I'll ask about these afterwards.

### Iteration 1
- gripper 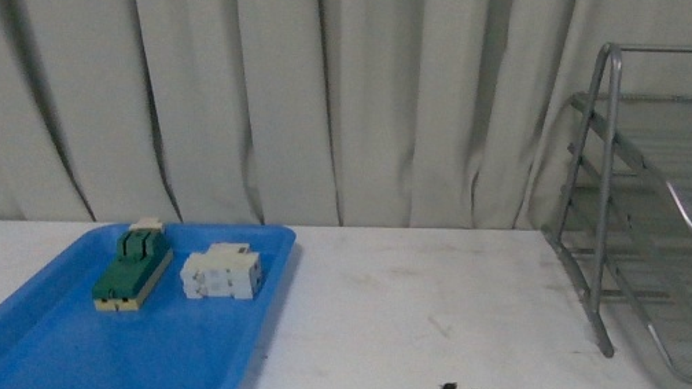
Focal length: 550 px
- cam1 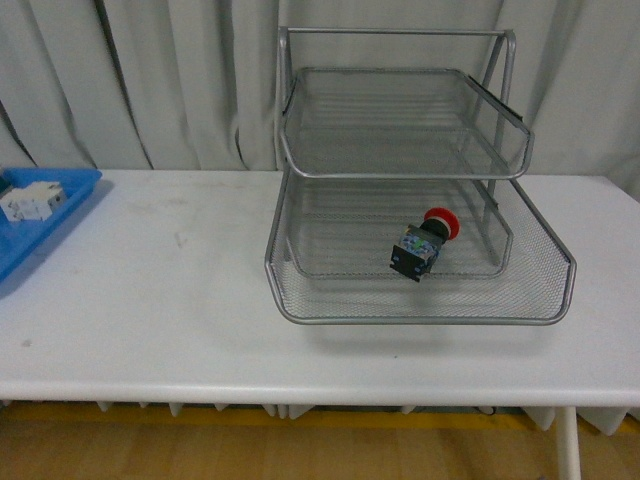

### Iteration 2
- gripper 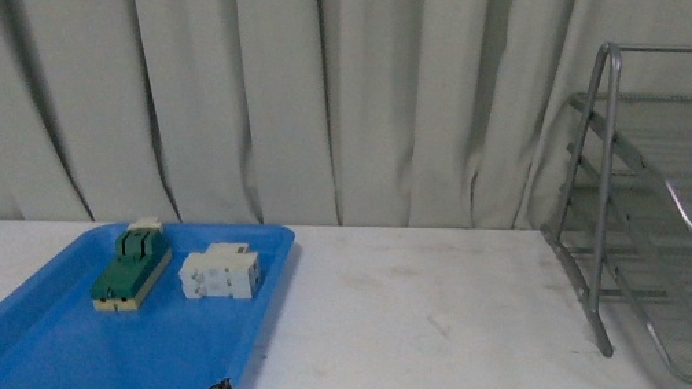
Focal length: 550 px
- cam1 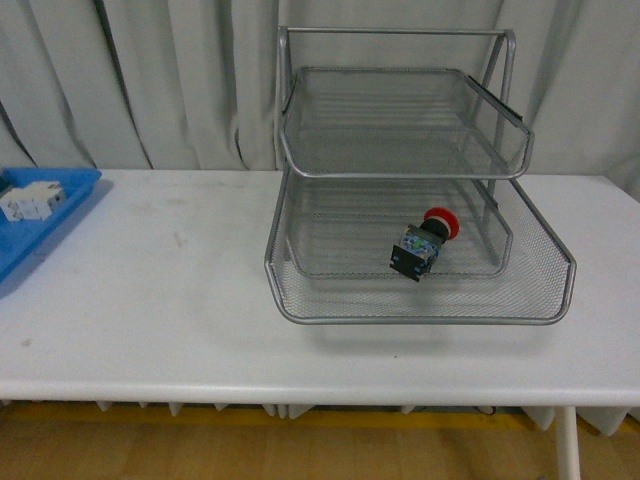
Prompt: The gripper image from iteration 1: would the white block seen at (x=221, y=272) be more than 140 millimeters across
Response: Nope.

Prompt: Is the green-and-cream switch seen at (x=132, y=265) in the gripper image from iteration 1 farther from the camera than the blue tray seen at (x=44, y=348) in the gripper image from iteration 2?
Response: Yep.

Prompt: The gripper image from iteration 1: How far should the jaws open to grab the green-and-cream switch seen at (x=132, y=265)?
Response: 56 millimeters.

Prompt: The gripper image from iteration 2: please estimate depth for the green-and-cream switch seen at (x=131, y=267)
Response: 601 millimeters.

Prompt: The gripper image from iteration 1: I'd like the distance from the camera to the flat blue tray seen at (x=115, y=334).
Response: 539 millimeters.

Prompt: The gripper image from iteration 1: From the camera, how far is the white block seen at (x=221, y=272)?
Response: 578 millimeters.

